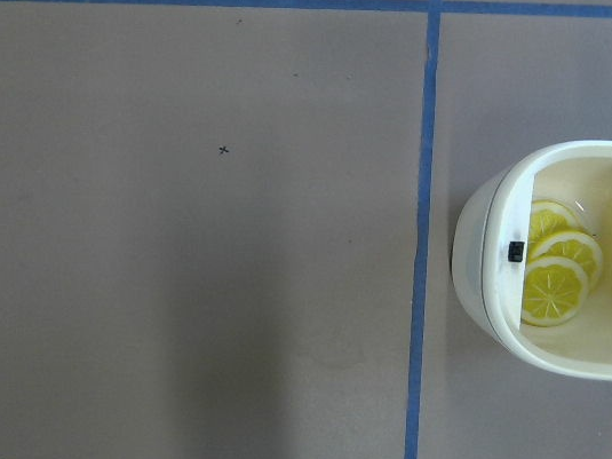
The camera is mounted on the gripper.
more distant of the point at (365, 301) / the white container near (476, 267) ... point at (365, 301)
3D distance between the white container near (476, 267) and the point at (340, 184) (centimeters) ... 15.5
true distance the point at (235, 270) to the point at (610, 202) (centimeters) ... 30.1
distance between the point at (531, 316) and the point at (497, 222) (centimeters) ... 15.5
